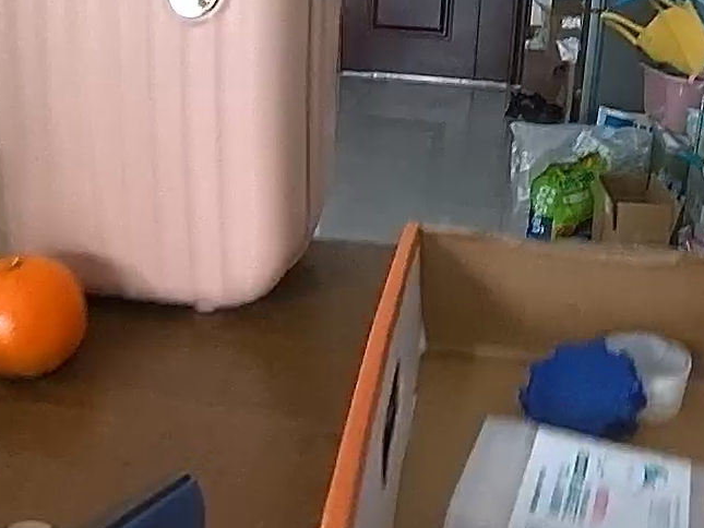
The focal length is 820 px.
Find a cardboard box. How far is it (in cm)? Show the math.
Position in the image: (633, 210)
Edge pixels: (595, 207), (677, 212)
Size in the image = sqrt((677 - 595)^2 + (212 - 207)^2) = 82 px
True size: about 23.7 cm
Distance = focal length * true size / size in the image = 820 * 23.7 / 82 = 237.0 cm
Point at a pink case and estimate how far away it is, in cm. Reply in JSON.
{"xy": [159, 131], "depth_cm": 38.1}
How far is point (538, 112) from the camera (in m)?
3.812
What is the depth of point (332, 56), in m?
0.475
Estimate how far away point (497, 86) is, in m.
4.706
